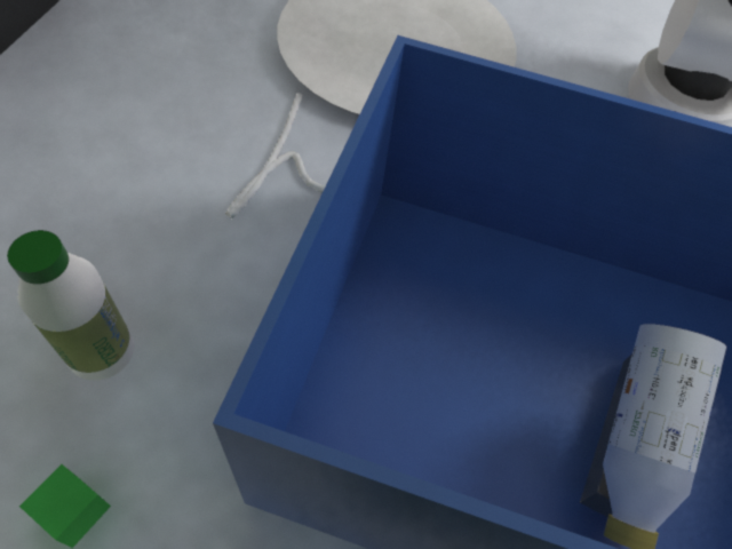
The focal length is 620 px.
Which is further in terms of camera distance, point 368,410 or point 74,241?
point 74,241

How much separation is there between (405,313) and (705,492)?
256 millimetres

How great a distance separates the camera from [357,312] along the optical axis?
20.07 inches

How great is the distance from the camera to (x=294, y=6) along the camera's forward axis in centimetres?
69.7

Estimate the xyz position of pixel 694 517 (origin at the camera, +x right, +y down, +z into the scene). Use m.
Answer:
(0.235, 0.173, 0.443)

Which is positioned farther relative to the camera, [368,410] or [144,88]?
[144,88]

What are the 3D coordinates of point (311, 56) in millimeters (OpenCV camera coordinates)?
(-58, -232, 660)

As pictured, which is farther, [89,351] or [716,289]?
[716,289]

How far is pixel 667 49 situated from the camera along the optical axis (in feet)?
2.020

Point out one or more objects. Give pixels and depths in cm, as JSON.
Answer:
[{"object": "cube", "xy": [65, 507], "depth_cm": 38.7}, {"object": "bottle", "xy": [659, 430], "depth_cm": 37.9}]

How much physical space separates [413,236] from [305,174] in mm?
117

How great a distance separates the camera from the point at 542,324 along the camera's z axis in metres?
0.518

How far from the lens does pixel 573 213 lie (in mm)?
519

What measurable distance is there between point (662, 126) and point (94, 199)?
464 mm

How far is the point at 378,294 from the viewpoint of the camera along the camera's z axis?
52.1cm

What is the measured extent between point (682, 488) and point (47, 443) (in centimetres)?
42.1

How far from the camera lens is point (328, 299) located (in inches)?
18.22

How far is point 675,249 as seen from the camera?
1.693ft
